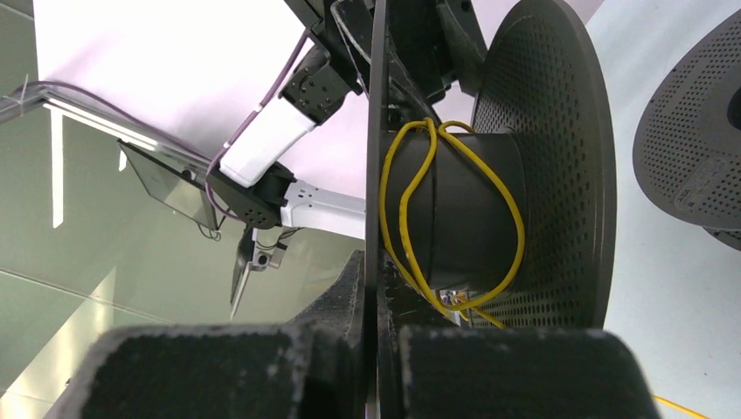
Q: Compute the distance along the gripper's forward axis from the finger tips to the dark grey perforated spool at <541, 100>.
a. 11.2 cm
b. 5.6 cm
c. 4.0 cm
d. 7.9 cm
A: b
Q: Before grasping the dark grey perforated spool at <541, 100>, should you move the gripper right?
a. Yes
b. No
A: a
